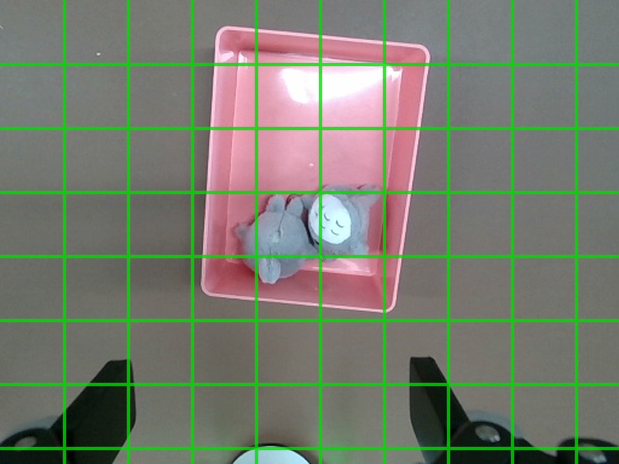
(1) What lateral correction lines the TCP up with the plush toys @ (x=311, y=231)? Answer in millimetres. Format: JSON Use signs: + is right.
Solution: {"right_mm": 26}
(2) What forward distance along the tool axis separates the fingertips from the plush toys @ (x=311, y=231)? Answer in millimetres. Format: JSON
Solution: {"answer_mm": 444}
